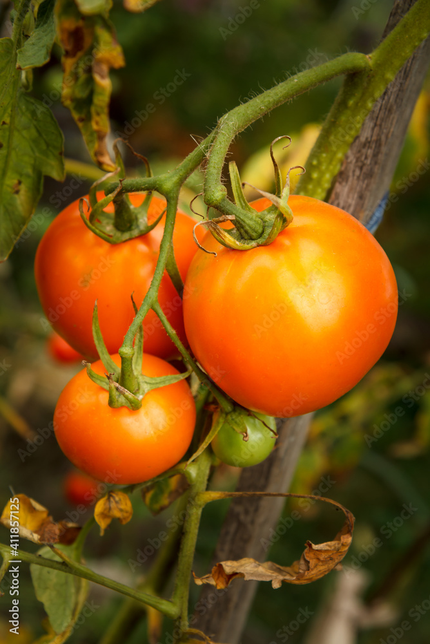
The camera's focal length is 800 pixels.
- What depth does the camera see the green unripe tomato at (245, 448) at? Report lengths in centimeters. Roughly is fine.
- Approximately 30 cm.
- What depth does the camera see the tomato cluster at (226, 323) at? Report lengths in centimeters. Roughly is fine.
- Approximately 27 cm.
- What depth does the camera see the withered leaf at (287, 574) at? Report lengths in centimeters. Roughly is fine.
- Approximately 30 cm.
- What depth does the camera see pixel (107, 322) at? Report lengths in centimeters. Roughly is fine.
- Approximately 31 cm.
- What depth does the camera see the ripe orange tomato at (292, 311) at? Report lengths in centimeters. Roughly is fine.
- Approximately 27 cm.
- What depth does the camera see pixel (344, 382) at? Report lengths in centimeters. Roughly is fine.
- Approximately 28 cm.
